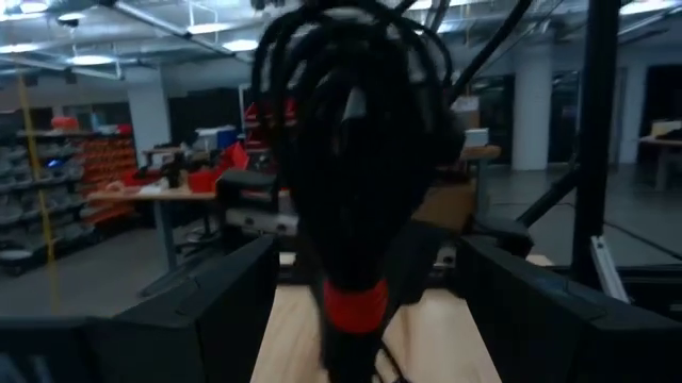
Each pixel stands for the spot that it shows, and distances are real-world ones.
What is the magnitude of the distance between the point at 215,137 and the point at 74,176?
6.094 ft

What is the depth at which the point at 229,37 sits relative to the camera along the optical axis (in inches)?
205.36

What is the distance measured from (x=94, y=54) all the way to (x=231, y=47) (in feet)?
6.716

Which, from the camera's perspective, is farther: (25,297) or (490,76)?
(490,76)

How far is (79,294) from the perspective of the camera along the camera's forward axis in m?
2.991

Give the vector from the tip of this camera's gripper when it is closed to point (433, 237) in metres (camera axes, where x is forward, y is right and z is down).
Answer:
(0.076, 0.038, 0.004)

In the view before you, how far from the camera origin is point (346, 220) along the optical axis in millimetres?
108

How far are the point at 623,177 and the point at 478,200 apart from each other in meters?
4.853

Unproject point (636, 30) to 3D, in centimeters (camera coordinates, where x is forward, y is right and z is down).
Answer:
(527.5, 452.8, -254.6)

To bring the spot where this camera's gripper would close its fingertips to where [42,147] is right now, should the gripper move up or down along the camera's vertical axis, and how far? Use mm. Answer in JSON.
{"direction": "up", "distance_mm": 591}

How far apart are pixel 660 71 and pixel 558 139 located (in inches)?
69.97

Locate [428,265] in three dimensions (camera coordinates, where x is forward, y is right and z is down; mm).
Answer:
(189, 47, 39)

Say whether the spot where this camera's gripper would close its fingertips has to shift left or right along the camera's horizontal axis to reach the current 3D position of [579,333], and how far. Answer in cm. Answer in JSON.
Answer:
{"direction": "right", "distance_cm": 3.2}

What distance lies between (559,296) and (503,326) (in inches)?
0.76

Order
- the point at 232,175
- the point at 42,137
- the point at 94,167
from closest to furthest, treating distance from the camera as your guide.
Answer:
the point at 232,175, the point at 42,137, the point at 94,167

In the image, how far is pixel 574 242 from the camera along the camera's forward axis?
654 millimetres

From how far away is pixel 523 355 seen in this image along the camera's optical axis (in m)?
0.076

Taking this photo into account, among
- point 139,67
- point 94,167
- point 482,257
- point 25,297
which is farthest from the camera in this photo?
point 139,67

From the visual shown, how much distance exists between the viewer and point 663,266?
687 mm

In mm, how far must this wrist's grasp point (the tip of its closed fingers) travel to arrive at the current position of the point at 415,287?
94

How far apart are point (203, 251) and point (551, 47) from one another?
5762 millimetres

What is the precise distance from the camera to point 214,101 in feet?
17.393

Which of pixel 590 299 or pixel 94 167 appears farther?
pixel 94 167

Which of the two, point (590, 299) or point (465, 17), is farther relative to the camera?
point (465, 17)

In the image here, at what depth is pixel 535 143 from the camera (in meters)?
5.436

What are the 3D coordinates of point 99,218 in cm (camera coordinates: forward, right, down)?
(467.8, -333.7, 32.5)

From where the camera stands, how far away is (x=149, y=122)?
534.3 centimetres
